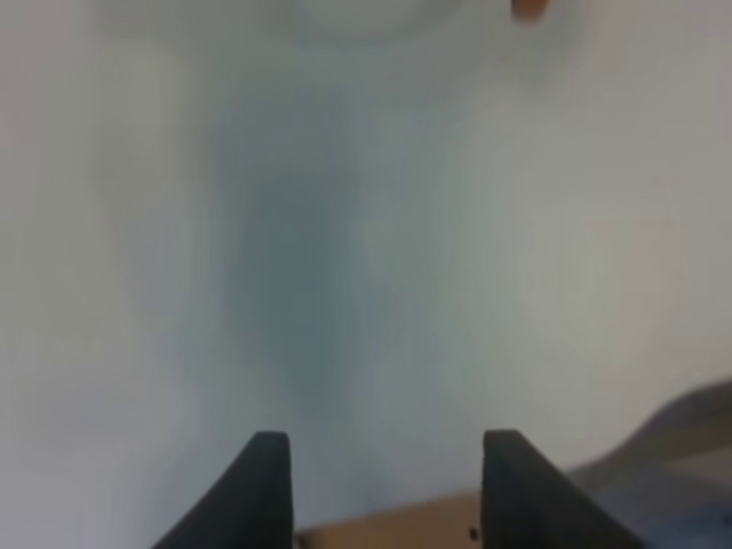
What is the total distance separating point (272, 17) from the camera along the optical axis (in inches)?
11.95

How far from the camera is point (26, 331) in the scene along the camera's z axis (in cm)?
36.4

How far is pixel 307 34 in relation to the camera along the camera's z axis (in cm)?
30.2

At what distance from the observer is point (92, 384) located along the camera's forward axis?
36.4cm

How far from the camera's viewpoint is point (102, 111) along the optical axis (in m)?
0.328

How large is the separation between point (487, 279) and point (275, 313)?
4.08 inches

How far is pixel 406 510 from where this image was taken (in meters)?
0.350

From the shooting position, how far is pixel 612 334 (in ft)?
1.025

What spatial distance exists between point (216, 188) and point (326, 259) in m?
0.061

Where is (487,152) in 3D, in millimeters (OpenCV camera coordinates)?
(53, -51, 301)

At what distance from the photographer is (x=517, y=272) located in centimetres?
31.3

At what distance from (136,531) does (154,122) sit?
8.57 inches

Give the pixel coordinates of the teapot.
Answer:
(528,10)

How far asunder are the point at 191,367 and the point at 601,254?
0.205 metres

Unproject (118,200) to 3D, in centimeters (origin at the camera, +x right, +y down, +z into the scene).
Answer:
(-11.9, -3.4, 33.8)
